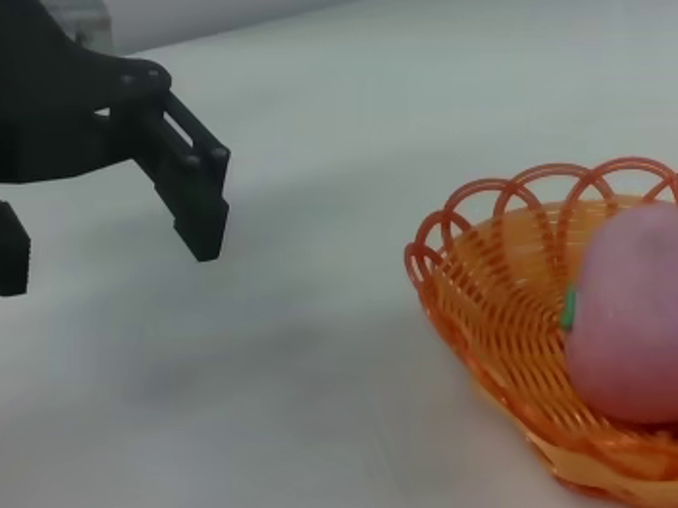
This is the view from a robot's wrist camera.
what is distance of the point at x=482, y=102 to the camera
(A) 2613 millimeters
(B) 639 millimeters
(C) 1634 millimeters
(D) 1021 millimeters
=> B
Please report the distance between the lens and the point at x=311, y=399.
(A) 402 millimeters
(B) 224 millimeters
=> A
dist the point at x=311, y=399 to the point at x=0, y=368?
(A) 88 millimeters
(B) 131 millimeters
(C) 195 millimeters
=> B
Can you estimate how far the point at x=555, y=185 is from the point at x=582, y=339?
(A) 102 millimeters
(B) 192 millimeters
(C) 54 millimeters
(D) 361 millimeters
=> B
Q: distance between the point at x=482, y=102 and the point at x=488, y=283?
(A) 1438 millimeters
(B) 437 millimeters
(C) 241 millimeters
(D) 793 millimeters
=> C
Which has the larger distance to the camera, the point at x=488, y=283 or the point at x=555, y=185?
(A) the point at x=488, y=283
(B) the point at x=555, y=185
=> B
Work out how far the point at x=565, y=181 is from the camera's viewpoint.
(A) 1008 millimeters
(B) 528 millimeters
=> B
